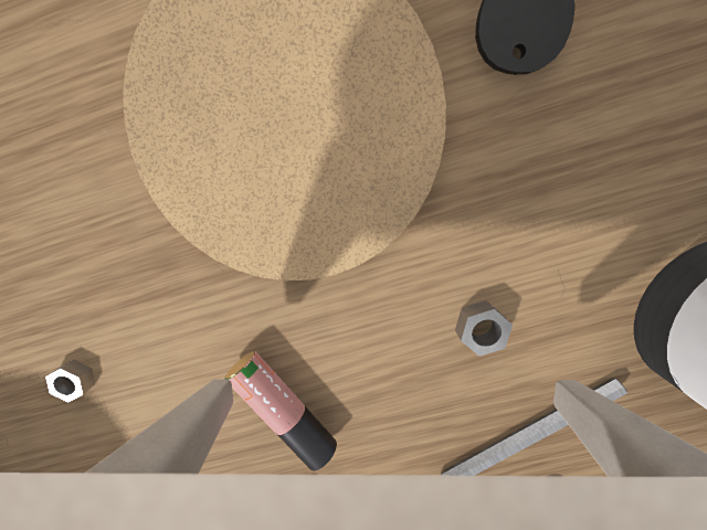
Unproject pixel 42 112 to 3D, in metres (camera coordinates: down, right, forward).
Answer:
(-0.049, -0.100, 0.113)

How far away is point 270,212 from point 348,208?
26 millimetres

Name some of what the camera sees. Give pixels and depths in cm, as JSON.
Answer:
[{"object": "nut", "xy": [488, 338], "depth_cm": 12.9}, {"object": "battery", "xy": [282, 411], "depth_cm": 12.8}, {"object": "coaster", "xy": [285, 127], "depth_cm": 11.0}]

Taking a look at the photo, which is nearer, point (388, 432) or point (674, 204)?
point (674, 204)

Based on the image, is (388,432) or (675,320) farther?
(388,432)

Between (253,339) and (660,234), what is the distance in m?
0.150

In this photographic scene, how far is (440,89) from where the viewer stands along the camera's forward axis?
0.348ft

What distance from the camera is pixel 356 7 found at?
0.330 ft

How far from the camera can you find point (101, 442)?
0.149 meters

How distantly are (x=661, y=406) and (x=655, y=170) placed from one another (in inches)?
3.70

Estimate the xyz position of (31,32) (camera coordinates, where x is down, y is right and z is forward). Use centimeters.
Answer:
(-7.1, -9.8, 10.7)

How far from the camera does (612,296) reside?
128mm

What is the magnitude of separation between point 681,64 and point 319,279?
0.131m

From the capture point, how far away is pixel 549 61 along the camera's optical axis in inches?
4.10

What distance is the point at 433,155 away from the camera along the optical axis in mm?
111

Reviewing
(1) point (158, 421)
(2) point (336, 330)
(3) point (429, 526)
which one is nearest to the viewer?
(3) point (429, 526)

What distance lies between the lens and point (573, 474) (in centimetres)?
15.0

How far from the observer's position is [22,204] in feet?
0.399
